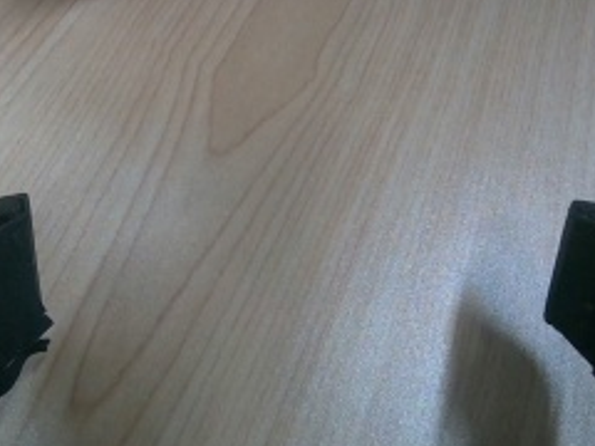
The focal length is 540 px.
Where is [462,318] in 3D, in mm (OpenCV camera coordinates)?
(31, 18, 109)

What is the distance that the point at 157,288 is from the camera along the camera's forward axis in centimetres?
10.5

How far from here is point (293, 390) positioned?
0.099m

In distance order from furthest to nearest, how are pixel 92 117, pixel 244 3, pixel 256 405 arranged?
pixel 244 3, pixel 92 117, pixel 256 405

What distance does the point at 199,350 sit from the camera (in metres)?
0.100

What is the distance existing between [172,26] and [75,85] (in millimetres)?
30

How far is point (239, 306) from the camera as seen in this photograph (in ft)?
0.344

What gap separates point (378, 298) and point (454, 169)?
1.44 inches

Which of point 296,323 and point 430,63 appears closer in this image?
point 296,323

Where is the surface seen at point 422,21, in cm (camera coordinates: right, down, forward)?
(3.3, -5.4, 14.5)

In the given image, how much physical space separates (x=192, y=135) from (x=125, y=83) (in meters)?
0.023

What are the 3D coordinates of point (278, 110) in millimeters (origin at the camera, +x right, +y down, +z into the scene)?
(-5, -27, 128)

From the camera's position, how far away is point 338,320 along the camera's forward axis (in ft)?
0.347

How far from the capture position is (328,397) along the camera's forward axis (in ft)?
0.325

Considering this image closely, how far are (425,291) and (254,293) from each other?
34mm

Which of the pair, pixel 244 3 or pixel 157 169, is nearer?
pixel 157 169

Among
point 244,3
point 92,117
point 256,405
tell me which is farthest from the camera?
point 244,3

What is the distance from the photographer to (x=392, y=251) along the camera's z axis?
0.114 meters

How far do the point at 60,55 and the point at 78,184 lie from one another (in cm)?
3.9

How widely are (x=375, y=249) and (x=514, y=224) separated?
0.031 metres

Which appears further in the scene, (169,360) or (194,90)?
(194,90)

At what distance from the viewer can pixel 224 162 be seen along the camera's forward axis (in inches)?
4.70

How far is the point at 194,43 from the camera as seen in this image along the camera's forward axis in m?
0.135
